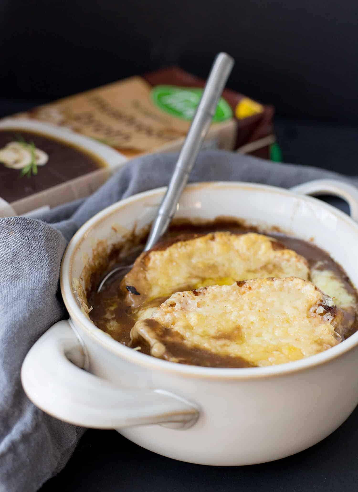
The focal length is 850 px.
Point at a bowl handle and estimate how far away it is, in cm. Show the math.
Location: (92, 389)
Edges: (24, 361), (189, 426)
Size in pixels = √((189 - 24)² + (426 - 361)²) = 177 px
Actual size ≈ 6.9 cm
Distance from the camera = focal length · actual size / size in pixels = 850 · 6.9 / 177 = 33.1 cm
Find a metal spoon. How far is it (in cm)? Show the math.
Location: (187, 153)
Edges: (99, 290), (229, 56)
Size in pixels = √((229 - 99)² + (290 - 56)²) = 268 px
Actual size ≈ 14.3 cm
Distance from the camera = focal length · actual size / size in pixels = 850 · 14.3 / 268 = 45.4 cm
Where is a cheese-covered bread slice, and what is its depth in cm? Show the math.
Location: (243, 323)
Edges: (131, 332), (342, 316)
Size in pixels = √((342 - 131)² + (332 - 316)²) = 212 px
Actual size ≈ 9.0 cm
Distance from the camera = focal length · actual size / size in pixels = 850 · 9.0 / 212 = 36.1 cm
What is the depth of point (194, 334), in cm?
35.6
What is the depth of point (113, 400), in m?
0.32
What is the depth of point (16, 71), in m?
0.67
